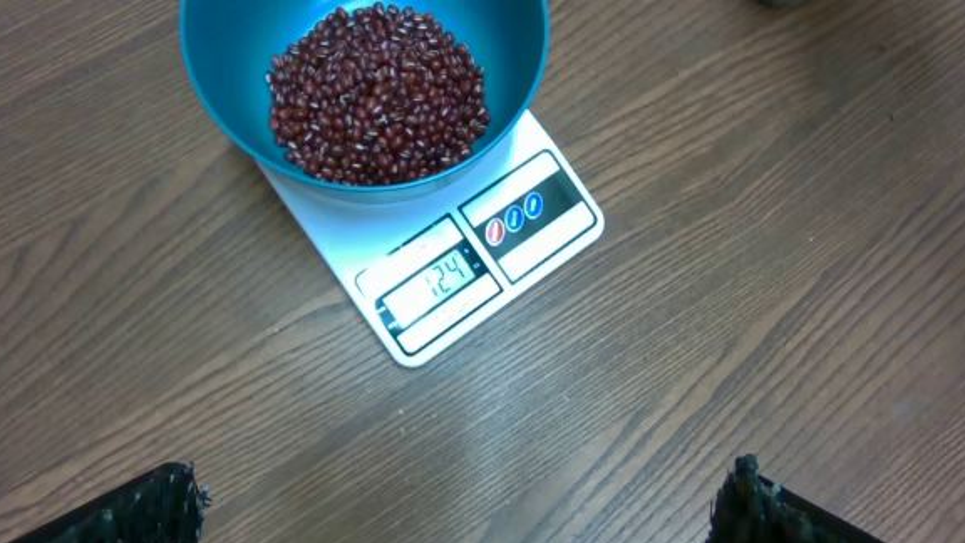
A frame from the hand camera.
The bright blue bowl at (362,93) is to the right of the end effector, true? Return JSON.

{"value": false}

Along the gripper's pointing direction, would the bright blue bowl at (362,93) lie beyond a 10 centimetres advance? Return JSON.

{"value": true}

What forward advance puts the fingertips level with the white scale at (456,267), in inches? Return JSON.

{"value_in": 8.8}

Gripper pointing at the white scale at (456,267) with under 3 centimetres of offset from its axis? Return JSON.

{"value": false}

